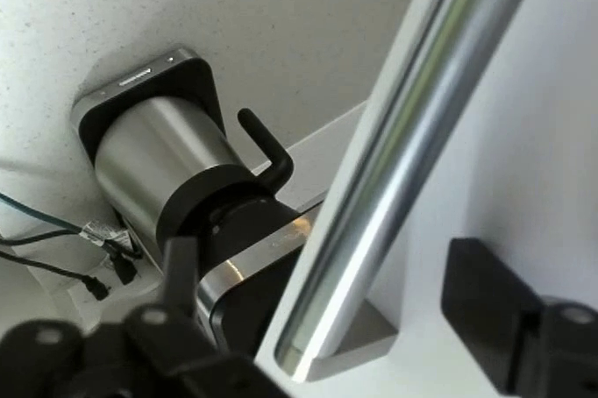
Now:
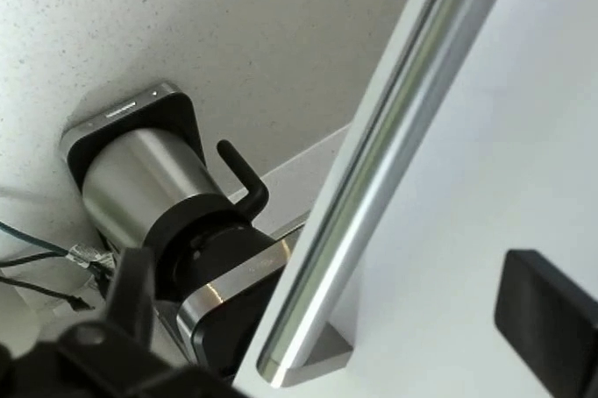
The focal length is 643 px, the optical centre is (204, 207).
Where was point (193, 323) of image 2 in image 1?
[211, 302]
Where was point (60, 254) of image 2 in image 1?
[73, 232]
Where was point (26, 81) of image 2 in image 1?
[33, 46]
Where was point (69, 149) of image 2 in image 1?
[81, 120]
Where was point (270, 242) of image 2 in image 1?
[295, 215]
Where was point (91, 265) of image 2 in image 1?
[106, 243]
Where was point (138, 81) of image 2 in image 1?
[154, 47]
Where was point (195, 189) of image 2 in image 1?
[214, 161]
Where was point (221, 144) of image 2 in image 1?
[242, 112]
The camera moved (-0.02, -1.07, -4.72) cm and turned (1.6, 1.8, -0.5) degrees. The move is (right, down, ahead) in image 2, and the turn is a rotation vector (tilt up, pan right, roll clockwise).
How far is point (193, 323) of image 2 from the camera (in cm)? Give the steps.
In image 1: (211, 302)
Lens distortion: small
With the camera's turn undone = (211, 302) rotated by (-1.6, -1.8, 0.5) degrees = (190, 320)
Shift in x = 190 - 193 = -3 px, too small to triangulate
Estimated depth ≈ 60.1 cm
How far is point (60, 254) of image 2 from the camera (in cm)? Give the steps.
In image 1: (73, 232)
Lens distortion: small
With the camera's turn undone = (73, 232) rotated by (-1.6, -1.8, 0.5) degrees = (51, 249)
Shift in x = 51 - 60 = -9 px, too small to triangulate
Estimated depth ≈ 87.1 cm
